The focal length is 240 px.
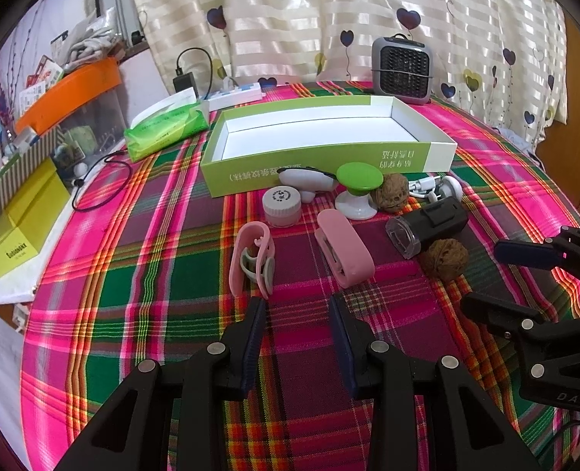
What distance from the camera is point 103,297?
143 millimetres

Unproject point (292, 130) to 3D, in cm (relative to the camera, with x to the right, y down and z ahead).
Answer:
(0.2, -13.3, 27.8)

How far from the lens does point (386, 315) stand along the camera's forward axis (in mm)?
118

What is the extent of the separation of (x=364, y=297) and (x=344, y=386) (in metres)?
0.05

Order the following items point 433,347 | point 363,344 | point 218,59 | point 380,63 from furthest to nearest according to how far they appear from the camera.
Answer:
point 218,59, point 380,63, point 433,347, point 363,344

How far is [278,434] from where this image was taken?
82 millimetres

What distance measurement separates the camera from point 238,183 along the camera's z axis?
19.3cm

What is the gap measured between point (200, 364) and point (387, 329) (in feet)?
0.31

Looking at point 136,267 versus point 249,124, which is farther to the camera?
point 249,124

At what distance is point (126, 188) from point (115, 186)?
36 millimetres

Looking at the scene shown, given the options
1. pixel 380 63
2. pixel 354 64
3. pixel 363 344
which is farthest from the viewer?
pixel 354 64

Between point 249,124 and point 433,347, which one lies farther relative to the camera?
point 249,124

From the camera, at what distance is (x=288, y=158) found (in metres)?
0.18

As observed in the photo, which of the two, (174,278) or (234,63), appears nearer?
(174,278)

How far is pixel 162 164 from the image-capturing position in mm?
269

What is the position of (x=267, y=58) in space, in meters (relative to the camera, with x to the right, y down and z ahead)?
(-0.054, -0.405, 0.425)

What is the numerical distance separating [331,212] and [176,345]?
0.409 ft

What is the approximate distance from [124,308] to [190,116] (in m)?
0.28

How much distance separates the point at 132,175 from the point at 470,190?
0.41 meters

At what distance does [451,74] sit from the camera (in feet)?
1.38

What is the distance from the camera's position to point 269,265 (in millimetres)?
135

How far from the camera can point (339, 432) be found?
0.261 ft

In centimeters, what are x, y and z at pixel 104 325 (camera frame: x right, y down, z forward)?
(-13.9, 6.5, 12.6)
